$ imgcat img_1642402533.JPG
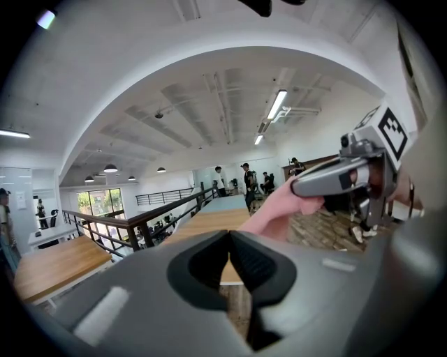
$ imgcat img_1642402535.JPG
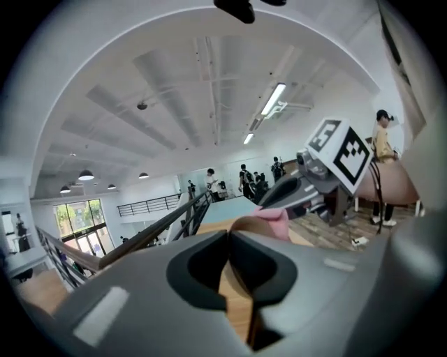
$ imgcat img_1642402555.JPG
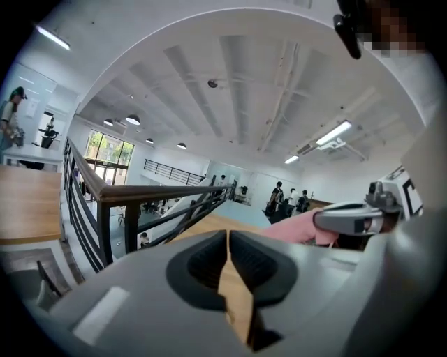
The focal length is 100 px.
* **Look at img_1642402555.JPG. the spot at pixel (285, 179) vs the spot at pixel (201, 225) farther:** spot at pixel (285, 179)
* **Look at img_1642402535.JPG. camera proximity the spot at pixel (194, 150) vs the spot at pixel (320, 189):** spot at pixel (320, 189)
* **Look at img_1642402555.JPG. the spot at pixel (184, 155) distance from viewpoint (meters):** 6.86
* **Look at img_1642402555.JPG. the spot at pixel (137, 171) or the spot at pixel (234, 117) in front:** spot at pixel (234, 117)
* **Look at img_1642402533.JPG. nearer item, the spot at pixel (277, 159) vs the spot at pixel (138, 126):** spot at pixel (138, 126)
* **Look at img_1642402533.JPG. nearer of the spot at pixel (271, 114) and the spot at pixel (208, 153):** spot at pixel (271, 114)
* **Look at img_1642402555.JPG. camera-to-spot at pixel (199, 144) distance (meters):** 6.71
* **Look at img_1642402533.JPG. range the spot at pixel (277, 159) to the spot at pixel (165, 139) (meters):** 6.65
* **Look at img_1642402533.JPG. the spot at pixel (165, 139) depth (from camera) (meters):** 4.98
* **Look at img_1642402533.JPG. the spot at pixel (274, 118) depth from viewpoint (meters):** 2.94
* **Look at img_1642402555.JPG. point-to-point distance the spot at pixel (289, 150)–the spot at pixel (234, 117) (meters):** 3.28
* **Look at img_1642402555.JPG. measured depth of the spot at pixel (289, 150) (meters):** 4.88
